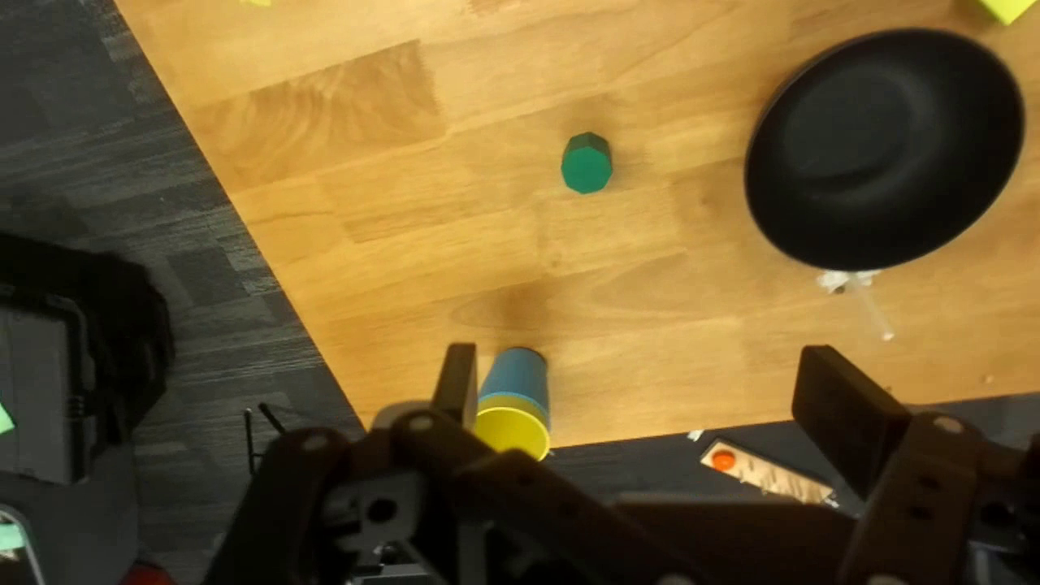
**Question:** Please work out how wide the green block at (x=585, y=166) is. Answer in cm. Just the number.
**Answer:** 3.9

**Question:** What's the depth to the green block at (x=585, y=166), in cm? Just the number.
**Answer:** 45.9

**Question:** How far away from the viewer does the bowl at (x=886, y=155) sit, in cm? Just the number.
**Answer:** 46.3

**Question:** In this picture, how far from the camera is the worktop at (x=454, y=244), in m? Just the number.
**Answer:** 0.563

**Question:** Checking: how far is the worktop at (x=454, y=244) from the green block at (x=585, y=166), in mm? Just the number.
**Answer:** 161

